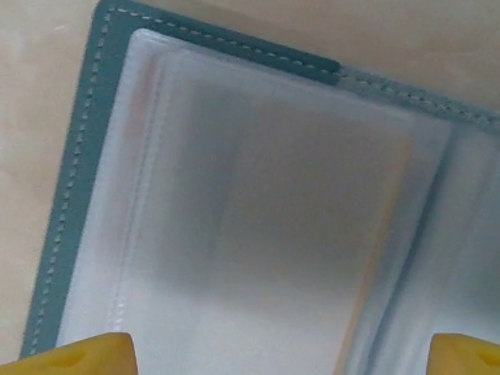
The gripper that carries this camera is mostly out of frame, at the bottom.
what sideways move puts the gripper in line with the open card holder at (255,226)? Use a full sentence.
Laterally, the open card holder at (255,226) lies away from the gripper tips by 0.6 cm to the left.

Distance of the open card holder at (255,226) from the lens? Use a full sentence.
Relative to the camera, the open card holder at (255,226) sits at a depth of 12.6 cm.

